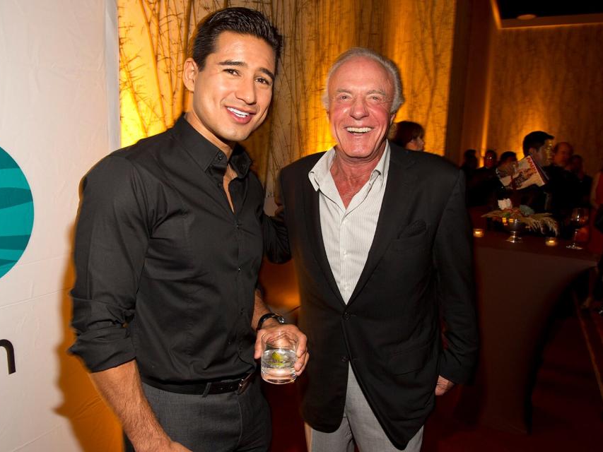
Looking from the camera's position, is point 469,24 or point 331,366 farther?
point 469,24

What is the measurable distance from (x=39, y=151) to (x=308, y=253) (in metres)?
1.12

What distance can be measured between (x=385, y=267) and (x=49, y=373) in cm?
148

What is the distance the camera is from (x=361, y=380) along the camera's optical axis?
160cm

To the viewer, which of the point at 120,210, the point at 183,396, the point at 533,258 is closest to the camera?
the point at 120,210

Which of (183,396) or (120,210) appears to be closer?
(120,210)

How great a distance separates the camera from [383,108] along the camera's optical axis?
64.7 inches

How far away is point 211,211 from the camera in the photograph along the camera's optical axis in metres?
1.25

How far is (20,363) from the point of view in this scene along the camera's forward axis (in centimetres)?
173

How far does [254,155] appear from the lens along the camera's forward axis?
3.12m

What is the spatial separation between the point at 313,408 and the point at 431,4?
15.2ft

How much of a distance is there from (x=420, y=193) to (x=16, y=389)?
5.70 feet

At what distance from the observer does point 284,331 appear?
4.38 feet

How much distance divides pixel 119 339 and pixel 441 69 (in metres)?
4.81

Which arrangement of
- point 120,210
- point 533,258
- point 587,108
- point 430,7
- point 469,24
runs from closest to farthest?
1. point 120,210
2. point 533,258
3. point 430,7
4. point 469,24
5. point 587,108

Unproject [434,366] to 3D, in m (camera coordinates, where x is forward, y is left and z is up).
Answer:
(1.65, -0.50, -0.53)

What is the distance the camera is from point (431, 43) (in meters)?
4.93

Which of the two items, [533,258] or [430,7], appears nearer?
[533,258]

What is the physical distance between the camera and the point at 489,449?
9.11ft

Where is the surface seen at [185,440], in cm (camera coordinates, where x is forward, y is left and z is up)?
(131, 35, -64)

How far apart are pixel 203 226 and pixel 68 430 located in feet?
4.66

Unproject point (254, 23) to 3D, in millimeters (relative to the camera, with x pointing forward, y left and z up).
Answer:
(1299, 138, 599)

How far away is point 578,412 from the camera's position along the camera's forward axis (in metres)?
3.21
